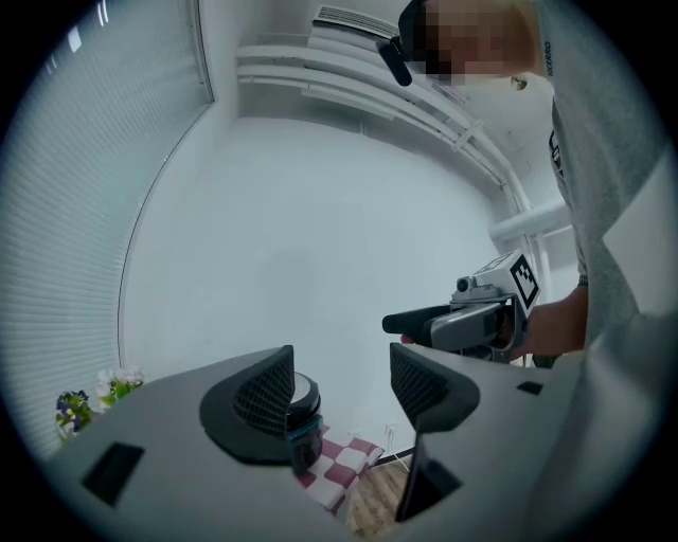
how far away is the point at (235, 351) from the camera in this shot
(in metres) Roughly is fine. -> ~0.66 metres
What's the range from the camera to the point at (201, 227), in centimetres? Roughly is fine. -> ~71 centimetres
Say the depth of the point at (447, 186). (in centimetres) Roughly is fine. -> ~133 centimetres
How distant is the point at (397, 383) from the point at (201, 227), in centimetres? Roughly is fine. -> ~106 centimetres
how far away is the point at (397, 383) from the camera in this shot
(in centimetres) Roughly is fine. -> ~10 centimetres
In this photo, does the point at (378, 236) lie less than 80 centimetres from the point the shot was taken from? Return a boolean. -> false
